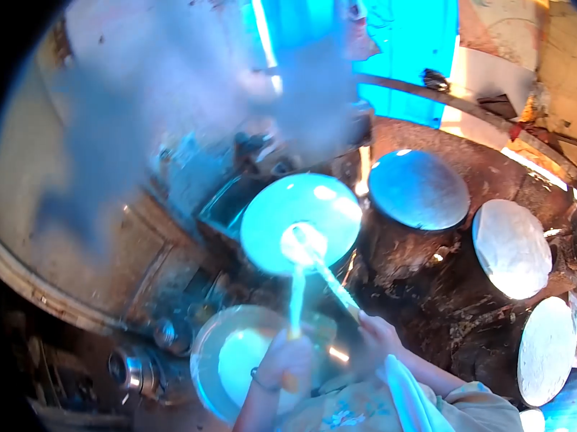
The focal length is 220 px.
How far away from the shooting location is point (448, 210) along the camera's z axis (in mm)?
569

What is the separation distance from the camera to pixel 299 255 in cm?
44.1

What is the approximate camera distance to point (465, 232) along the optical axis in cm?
63.5

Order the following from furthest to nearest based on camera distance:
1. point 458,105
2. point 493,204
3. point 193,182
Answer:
1. point 193,182
2. point 458,105
3. point 493,204

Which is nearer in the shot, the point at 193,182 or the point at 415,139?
the point at 415,139

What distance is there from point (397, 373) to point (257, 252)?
496 millimetres

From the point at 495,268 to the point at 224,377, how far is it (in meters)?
1.10

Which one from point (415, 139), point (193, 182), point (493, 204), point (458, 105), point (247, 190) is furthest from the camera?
point (247, 190)

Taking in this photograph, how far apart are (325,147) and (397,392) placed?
811 millimetres

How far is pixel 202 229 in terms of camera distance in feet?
3.75

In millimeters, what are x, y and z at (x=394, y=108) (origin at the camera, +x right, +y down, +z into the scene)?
(476, -516, 866)

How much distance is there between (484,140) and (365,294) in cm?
97.9

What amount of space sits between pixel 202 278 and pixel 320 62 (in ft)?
4.57

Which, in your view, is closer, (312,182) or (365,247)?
(312,182)

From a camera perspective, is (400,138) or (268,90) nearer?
(400,138)

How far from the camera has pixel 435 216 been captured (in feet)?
1.88

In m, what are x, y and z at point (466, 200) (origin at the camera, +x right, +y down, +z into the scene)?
(0.597, -0.064, 0.573)

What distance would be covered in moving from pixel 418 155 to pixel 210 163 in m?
0.94

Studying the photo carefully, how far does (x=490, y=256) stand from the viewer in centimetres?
44.2

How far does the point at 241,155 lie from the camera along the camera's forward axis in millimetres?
1135

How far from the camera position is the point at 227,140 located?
42.85 inches

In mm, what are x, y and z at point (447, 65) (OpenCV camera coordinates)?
(567, -598, 530)

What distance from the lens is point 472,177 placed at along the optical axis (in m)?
0.76
